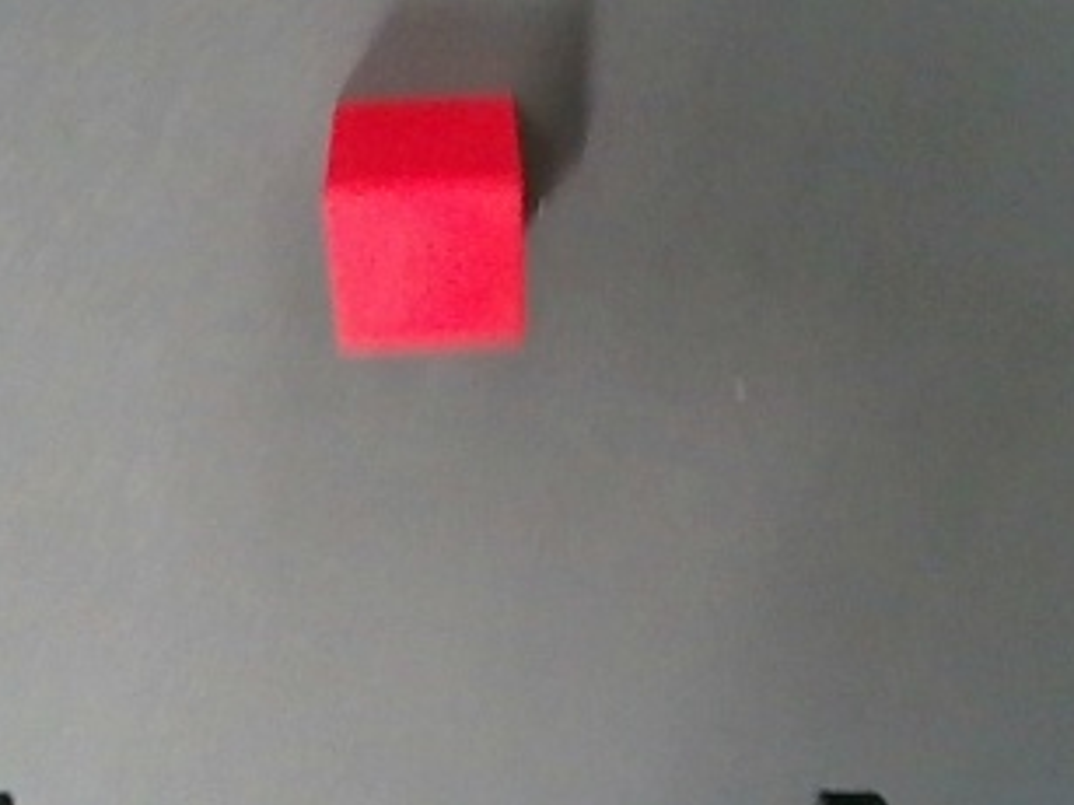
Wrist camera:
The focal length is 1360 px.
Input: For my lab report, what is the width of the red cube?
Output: 3.3 cm
